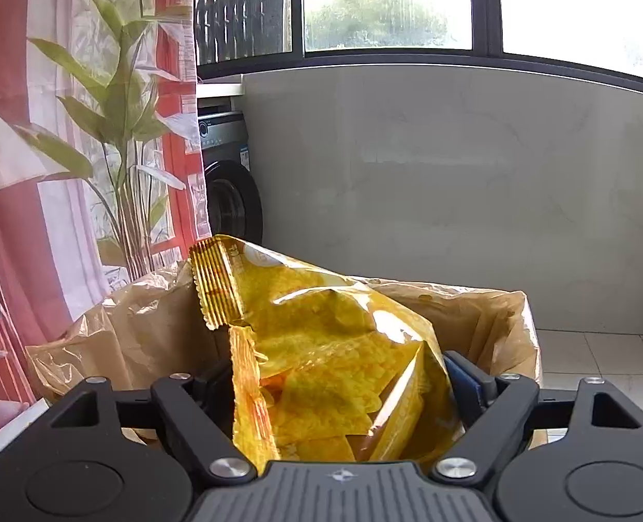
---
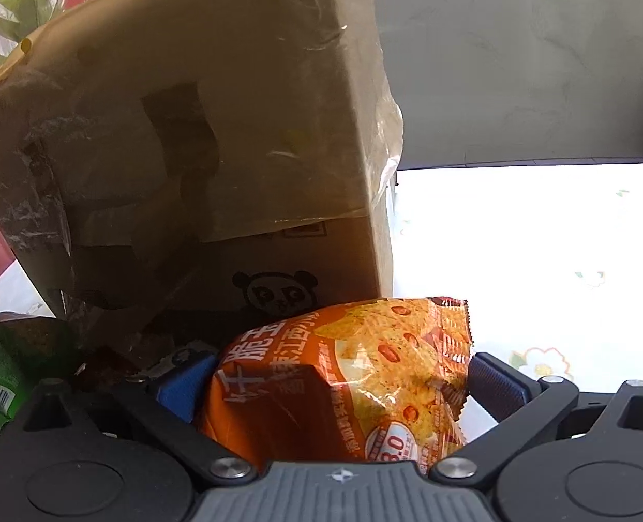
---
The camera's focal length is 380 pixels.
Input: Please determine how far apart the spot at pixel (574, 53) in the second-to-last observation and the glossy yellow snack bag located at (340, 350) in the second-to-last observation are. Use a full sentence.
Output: Going straight from the spot at pixel (574, 53) in the second-to-last observation to the glossy yellow snack bag located at (340, 350) in the second-to-last observation covers 1545 millimetres.
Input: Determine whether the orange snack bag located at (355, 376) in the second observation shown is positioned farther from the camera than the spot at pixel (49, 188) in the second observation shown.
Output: no
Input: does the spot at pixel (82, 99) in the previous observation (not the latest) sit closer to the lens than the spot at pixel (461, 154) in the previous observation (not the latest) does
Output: yes
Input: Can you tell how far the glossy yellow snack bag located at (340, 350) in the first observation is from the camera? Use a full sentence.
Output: In camera coordinates, the glossy yellow snack bag located at (340, 350) in the first observation has a depth of 113 millimetres.
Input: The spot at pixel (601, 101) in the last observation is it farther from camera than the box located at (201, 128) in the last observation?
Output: yes
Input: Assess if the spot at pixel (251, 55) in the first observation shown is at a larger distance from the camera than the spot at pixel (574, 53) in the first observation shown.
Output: yes
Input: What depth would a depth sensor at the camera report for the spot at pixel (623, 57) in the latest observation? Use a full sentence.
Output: The spot at pixel (623, 57) in the latest observation lies at roughly 1017 millimetres from the camera.
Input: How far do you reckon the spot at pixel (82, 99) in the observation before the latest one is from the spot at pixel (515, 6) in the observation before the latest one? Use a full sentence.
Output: A string stretched from the spot at pixel (82, 99) in the observation before the latest one to the spot at pixel (515, 6) in the observation before the latest one would measure 1409 millimetres.
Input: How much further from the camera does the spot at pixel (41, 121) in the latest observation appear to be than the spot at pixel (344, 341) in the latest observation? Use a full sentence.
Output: The additional distance from the camera to the spot at pixel (41, 121) in the latest observation, beyond the spot at pixel (344, 341) in the latest observation, is 36 millimetres.
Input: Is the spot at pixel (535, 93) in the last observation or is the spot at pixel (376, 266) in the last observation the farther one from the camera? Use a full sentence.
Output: Looking at the spot at pixel (535, 93) in the last observation and the spot at pixel (376, 266) in the last observation, the one further back is the spot at pixel (535, 93) in the last observation.
